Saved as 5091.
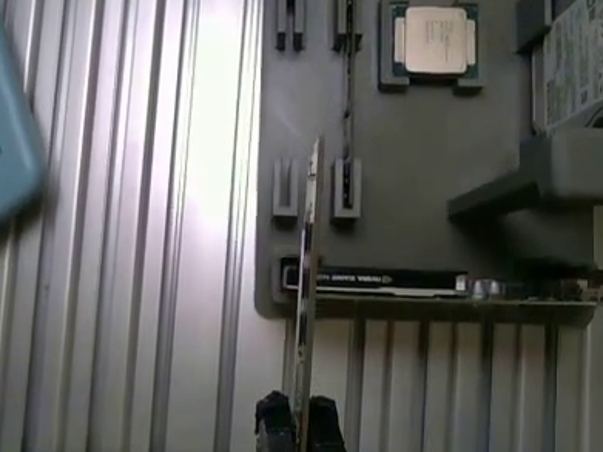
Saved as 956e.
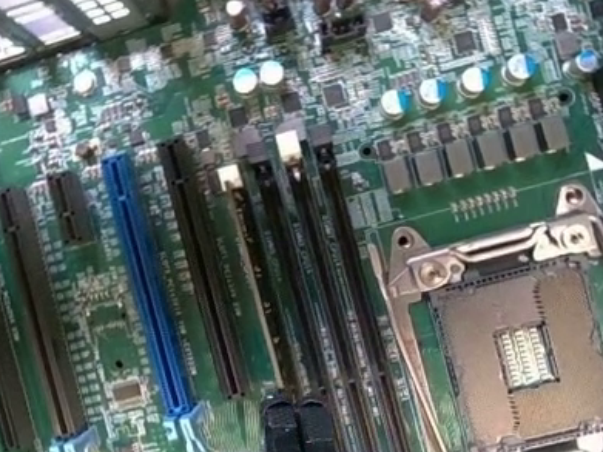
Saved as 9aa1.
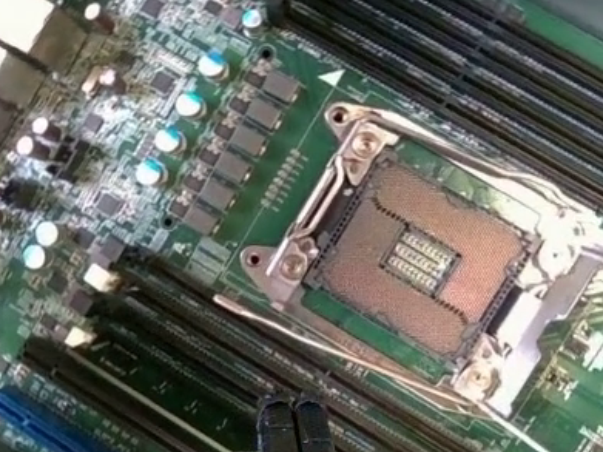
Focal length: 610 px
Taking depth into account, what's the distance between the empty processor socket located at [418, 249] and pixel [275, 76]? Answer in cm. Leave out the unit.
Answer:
7.4
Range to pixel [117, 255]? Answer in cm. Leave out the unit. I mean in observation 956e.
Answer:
21.1
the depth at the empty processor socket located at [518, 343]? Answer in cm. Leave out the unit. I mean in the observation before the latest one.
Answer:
20.6
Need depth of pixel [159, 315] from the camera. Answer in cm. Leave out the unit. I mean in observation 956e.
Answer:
19.9
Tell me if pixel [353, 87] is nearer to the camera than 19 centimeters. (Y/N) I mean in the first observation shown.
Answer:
N
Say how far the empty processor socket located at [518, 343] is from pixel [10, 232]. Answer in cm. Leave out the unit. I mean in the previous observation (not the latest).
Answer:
17.6
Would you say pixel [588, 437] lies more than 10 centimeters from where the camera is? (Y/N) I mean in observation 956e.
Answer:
Y
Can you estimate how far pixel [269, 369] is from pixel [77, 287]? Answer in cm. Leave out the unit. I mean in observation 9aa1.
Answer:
7.1
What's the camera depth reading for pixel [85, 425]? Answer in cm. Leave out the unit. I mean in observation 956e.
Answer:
20.6
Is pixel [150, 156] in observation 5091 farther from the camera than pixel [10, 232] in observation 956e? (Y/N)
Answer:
Y
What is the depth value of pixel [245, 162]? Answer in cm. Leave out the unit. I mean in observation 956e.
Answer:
20.8
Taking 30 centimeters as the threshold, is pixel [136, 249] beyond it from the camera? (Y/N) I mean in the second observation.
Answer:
N
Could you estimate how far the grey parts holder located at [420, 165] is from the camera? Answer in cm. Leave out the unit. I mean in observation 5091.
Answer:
37.8
